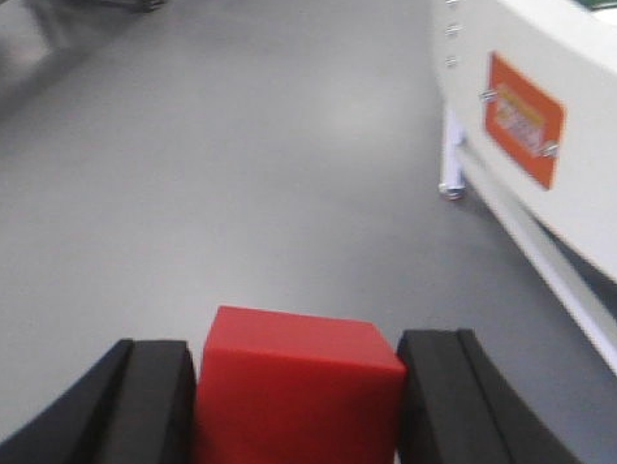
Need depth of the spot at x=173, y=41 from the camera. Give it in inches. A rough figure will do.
94 inches
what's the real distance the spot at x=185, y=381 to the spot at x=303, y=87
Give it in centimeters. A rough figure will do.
203 centimeters
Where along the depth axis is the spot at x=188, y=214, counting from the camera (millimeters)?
1700 millimeters
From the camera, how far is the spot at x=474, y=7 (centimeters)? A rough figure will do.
78 centimeters
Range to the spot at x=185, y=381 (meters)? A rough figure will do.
0.11 meters
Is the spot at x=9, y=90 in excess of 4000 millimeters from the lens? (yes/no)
No
